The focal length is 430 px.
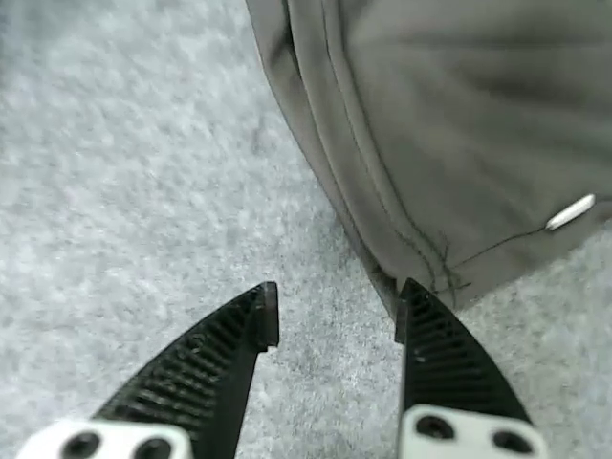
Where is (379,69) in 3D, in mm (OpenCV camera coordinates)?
(32, -58, 164)

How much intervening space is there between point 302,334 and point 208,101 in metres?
0.096

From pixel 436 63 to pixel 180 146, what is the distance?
0.101m

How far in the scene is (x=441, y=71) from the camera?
0.164 m

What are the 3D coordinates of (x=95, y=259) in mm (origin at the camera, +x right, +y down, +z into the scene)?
(-76, 14, 166)

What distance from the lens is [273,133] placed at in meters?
0.165

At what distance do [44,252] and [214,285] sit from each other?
65mm

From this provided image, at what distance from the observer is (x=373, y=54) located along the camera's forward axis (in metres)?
0.163

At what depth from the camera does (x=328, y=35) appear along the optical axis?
159mm

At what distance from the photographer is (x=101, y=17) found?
161 mm

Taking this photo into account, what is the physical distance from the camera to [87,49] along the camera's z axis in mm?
161

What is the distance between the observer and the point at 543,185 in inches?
6.66

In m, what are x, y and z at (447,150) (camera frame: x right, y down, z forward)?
(0.059, -0.028, 0.167)

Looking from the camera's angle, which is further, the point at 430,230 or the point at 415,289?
the point at 430,230

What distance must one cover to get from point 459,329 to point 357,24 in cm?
11.5

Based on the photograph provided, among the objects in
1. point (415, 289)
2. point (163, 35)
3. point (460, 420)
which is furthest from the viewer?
point (163, 35)

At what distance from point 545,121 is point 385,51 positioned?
6.7 centimetres

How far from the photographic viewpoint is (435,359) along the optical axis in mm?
96

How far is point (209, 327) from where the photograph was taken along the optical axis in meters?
0.108

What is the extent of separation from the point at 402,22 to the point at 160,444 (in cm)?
15.7

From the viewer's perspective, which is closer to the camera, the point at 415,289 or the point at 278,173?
the point at 415,289

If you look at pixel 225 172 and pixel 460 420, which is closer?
pixel 460 420

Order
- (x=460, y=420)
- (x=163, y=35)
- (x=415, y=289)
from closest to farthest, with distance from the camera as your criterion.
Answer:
(x=460, y=420), (x=415, y=289), (x=163, y=35)
